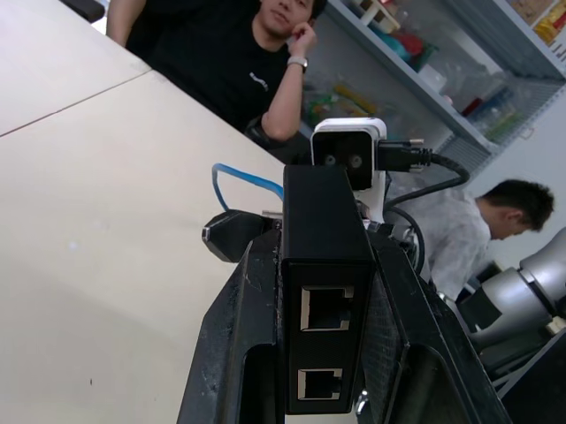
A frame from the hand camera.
How far is the surface at [348, 251] from me, looking through this camera? A rough figure will do. Answer: 7 centimetres
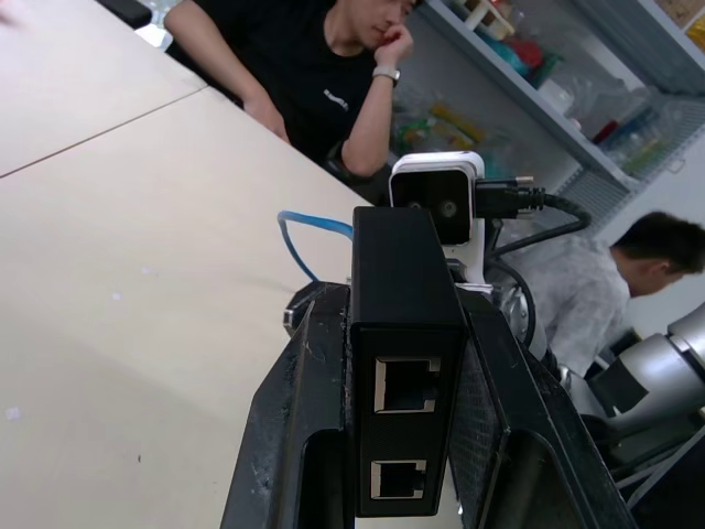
How far is the surface at [635, 265] from me, looking through this camera? A rough figure will do. Answer: 116 centimetres
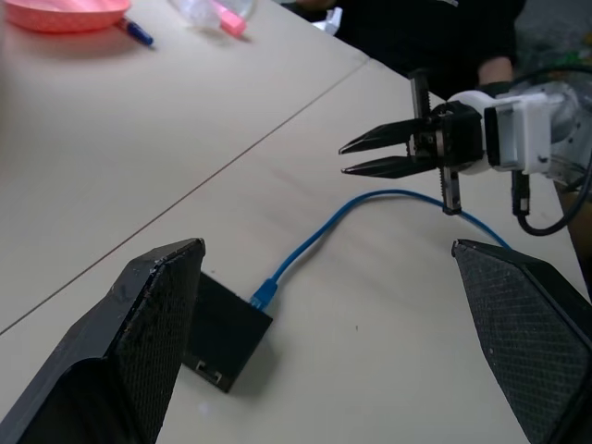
How far is the surface at [379, 133] from me, looking through this camera? A rough figure will do. Answer: 28 centimetres
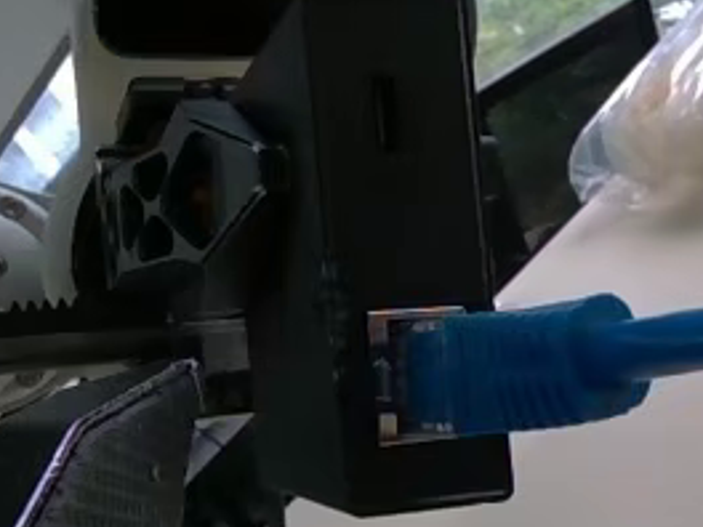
How far is the surface at [334, 416] from me, looking through this camera? A rough figure will do. Answer: 12 centimetres
